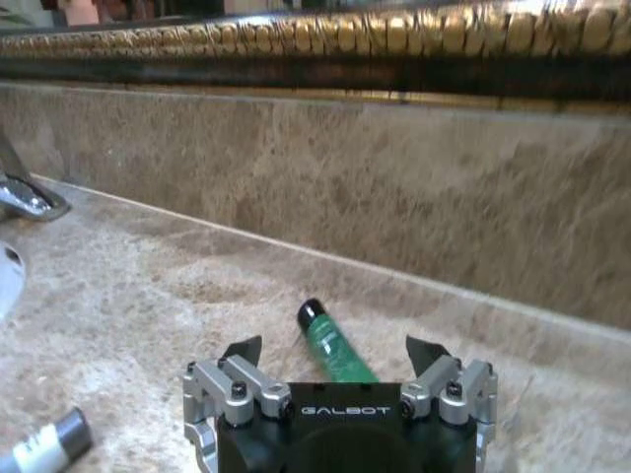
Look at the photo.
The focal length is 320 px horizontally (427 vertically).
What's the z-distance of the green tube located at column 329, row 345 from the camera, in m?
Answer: 0.24 meters
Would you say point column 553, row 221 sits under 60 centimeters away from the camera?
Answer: Yep
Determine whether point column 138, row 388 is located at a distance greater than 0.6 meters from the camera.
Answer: Nope
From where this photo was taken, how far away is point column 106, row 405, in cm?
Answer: 24 centimeters
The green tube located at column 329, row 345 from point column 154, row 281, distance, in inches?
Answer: 8 inches
